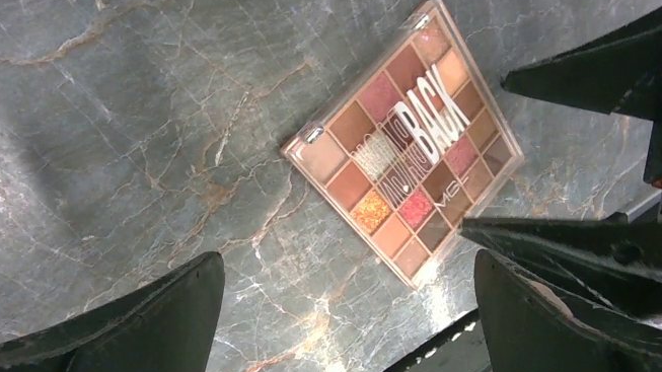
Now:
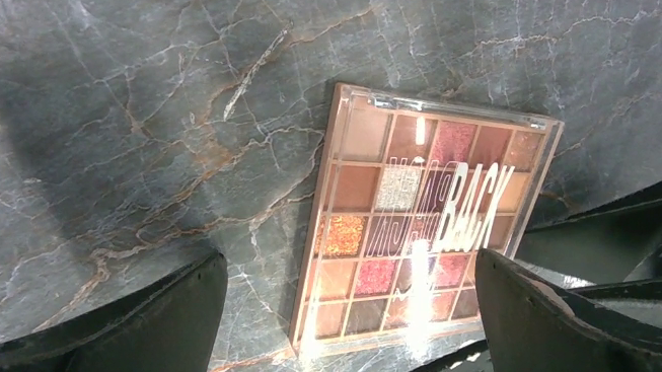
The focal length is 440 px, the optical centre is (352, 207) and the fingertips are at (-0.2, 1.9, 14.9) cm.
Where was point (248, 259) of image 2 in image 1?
[257, 271]
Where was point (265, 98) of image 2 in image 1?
[243, 144]
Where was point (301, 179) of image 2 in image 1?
[284, 199]
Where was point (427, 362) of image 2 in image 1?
[430, 337]
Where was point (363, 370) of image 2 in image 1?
[375, 353]
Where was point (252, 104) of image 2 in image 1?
[235, 150]
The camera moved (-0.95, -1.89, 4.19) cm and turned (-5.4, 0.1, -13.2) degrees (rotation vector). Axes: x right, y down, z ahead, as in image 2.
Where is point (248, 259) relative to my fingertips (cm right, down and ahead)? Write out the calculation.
Match in image 1: (257, 271)
Lens distortion: small
Without the rotation = (257, 271) rotated by (5.4, -0.1, 13.2) degrees = (250, 206)
Parallax in y = 206 - 259 = -53 px
Pixels from centre = 206 - 207 = -1 px
Depth = (focal length * move down - pixels from centre * move ahead) / parallax = (440 * (-1.89) - (-1) * 4.19) / (-53) = (-831.6 - (-4.19)) / (-53) = -827.41 / (-53) = 15.6 cm
Right of the camera = (x - centre x) * depth / focal length = (248 - 352) * 15.6 / 440 = -3.7 cm
Down from the camera = (y - centre y) * depth / focal length = (259 - 207) * 15.6 / 440 = 1.8 cm
Offset = (right, down, depth) - fingertips = (-3.7, 1.8, 15.6) - (-0.2, 1.9, 14.9) = (-3.5, -0.1, 0.7) cm
If I closed now, would that point be between the fingertips? maybe
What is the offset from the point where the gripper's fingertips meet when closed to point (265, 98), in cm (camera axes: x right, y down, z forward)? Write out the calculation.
Match in image 1: (243, 144)
Lens distortion: small
Without the rotation = (243, 144) rotated by (5.4, -0.1, 13.2) degrees = (262, 77)
Parallax in y = 77 - 98 = -21 px
Pixels from centre = 77 - 207 = -130 px
Depth = (focal length * move down - pixels from centre * move ahead) / parallax = (440 * (-1.89) - (-130) * 4.19) / (-21) = (-831.6 - (-544.7)) / (-21) = -286.9 / (-21) = 13.7 cm
Right of the camera = (x - centre x) * depth / focal length = (265 - 352) * 13.7 / 440 = -2.7 cm
Down from the camera = (y - centre y) * depth / focal length = (98 - 207) * 13.7 / 440 = -3.4 cm
Offset = (right, down, depth) - fingertips = (-2.7, -3.4, 13.7) - (-0.2, 1.9, 14.9) = (-2.5, -5.3, -1.2) cm
If I closed now, would that point be between the fingertips? no
